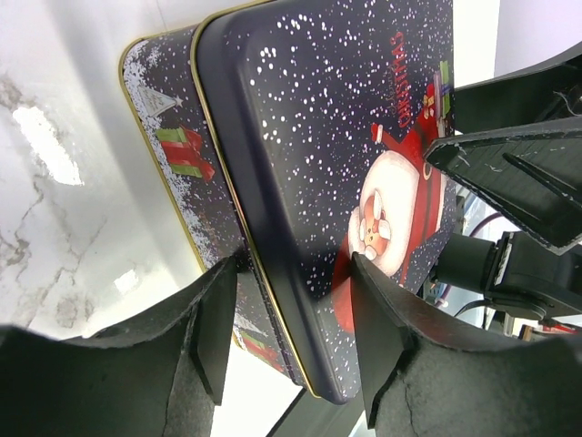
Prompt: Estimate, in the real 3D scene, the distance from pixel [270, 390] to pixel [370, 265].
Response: 153 millimeters

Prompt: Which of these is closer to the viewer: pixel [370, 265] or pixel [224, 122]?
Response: Pixel [224, 122]

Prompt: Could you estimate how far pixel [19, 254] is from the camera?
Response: 115 millimeters

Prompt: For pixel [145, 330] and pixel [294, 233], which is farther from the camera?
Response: Pixel [294, 233]

